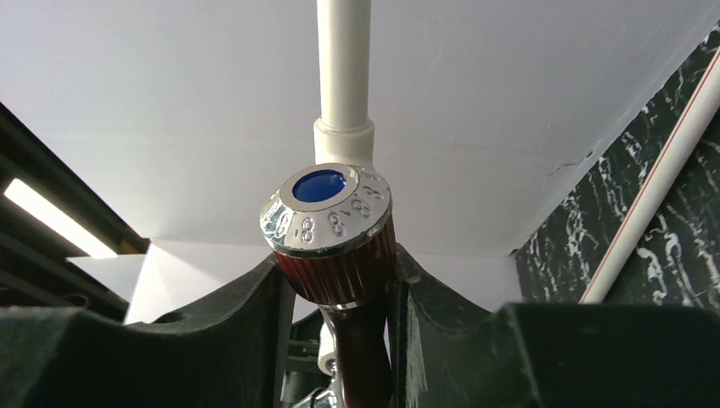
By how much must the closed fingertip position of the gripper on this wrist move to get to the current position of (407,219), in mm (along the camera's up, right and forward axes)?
(-9, 115, 686)

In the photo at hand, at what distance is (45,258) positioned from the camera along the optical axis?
2.013 m

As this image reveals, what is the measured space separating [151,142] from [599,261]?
0.769m

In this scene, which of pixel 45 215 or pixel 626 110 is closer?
pixel 626 110

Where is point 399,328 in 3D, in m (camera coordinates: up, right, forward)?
(-0.032, 0.010, 0.098)

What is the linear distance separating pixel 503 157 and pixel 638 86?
0.208 m

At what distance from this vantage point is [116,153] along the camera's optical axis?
0.677 meters

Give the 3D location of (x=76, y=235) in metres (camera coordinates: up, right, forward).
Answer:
(-0.170, -1.717, 2.201)

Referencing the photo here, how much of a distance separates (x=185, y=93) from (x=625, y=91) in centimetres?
61.8

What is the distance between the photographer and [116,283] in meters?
1.156

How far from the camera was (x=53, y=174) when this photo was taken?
203.4cm

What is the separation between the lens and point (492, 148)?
0.614 meters

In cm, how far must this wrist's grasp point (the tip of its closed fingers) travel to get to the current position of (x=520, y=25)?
41.7

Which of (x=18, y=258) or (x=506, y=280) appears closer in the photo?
(x=506, y=280)

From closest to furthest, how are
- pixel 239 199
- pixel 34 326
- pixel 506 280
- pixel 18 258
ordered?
pixel 34 326, pixel 239 199, pixel 506 280, pixel 18 258

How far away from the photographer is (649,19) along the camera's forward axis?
0.410 meters

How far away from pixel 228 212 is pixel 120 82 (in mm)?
364

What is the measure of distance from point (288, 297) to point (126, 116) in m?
0.617

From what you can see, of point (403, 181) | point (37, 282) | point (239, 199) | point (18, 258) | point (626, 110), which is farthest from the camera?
point (37, 282)

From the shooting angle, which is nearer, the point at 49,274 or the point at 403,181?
the point at 403,181

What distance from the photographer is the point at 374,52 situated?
48.4 centimetres

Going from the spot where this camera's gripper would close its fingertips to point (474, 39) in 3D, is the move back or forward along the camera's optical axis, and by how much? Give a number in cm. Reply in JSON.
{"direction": "forward", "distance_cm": 30.4}

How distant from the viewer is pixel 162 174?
2.387 ft

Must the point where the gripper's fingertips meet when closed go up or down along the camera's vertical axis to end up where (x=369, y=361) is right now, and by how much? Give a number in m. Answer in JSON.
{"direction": "down", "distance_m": 0.033}

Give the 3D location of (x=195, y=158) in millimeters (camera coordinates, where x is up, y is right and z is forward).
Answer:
(91, -305, 677)

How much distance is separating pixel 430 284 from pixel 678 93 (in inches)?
20.17

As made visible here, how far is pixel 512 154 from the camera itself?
2.032ft
